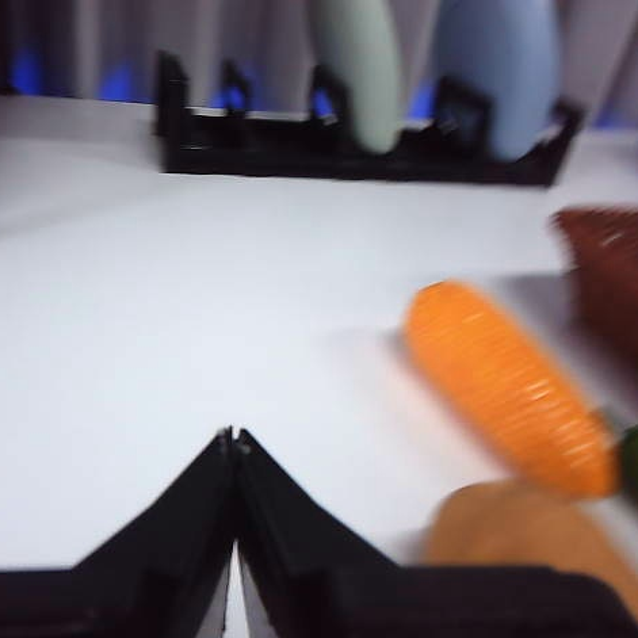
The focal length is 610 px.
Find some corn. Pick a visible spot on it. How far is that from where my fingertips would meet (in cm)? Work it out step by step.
Where the fingertips would meet: at (233, 450), depth ≈ 13.3 cm
Corn: at (509, 385), depth ≈ 28.4 cm
Ahead = object depth − fingertip depth = 28.4 − 13.3 = 15.1 cm
Right of the fingertips ≈ 12.7 cm
Down from the fingertips ≈ 0.0 cm
Total distance = √(ahead² + right² + down²) = √(15.1² + 12.7² + 0.0²) = 19.7 cm
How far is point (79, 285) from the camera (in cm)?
37.4
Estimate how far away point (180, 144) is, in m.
0.54
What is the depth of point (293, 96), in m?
0.74
